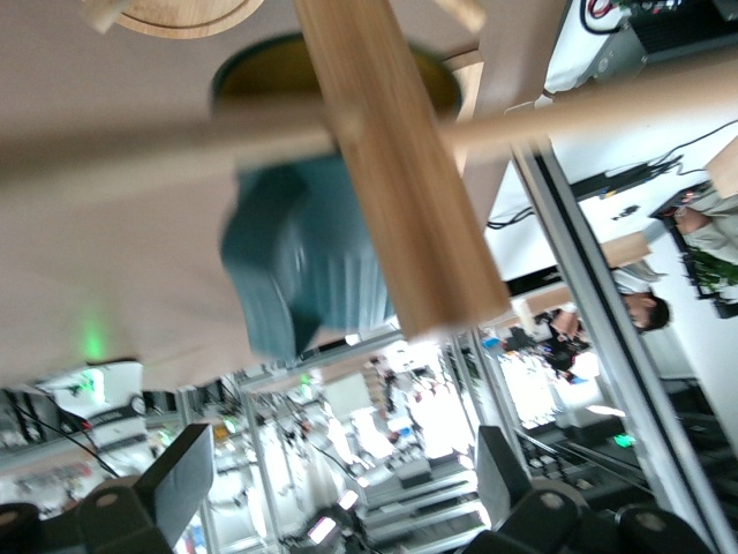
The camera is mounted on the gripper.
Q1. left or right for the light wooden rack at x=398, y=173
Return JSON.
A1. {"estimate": "right"}

